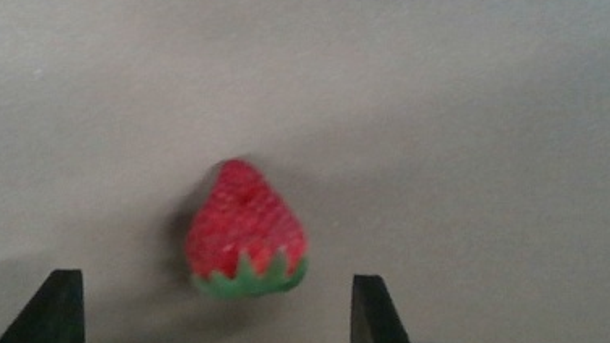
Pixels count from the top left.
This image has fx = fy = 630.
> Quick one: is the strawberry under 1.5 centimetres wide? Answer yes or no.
no
